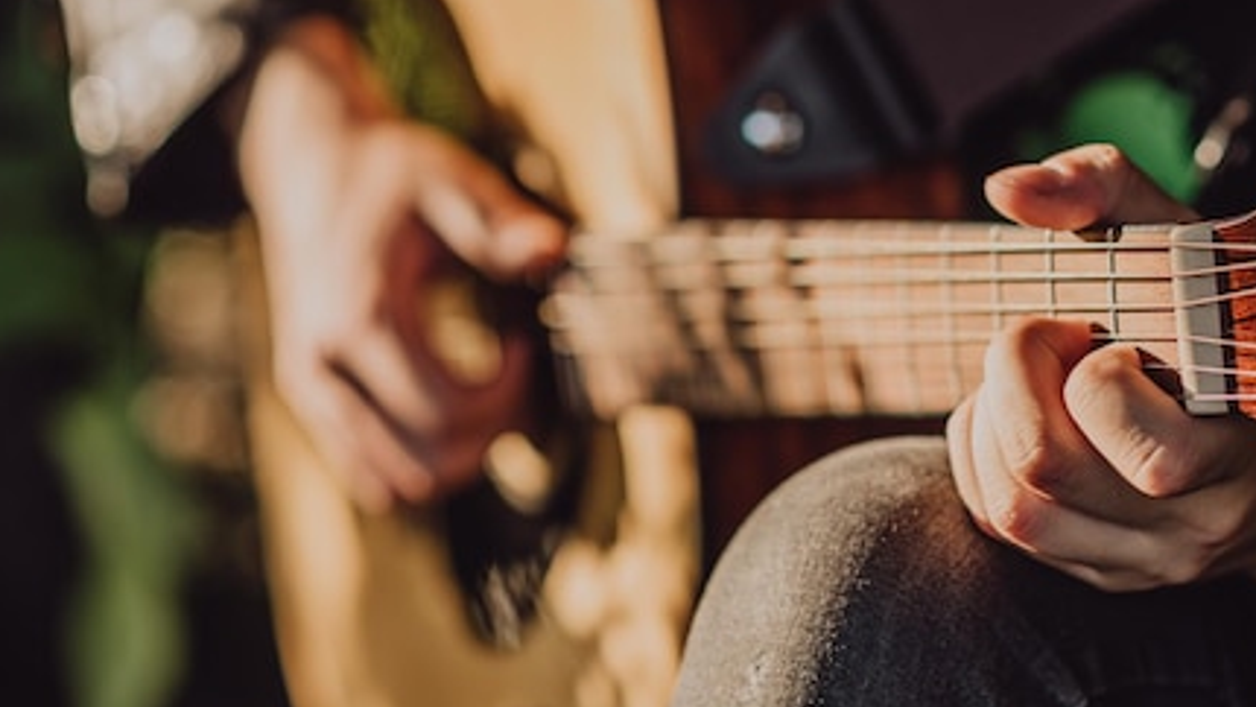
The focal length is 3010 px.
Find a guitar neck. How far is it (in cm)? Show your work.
Position in the image: (831, 314)
Edge pixels: (550, 337), (1169, 284)
Apparent size = sqrt((1169 - 550)^2 + (337 - 284)^2) = 621 px
True size: about 18.2 cm
Distance = focal length * true size / apparent size = 3010 * 18.2 / 621 = 88.2 cm
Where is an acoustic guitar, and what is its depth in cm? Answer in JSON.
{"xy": [609, 147], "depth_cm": 100.2}
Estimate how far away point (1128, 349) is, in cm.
72.3
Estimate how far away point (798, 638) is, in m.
0.735
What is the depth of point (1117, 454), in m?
0.710
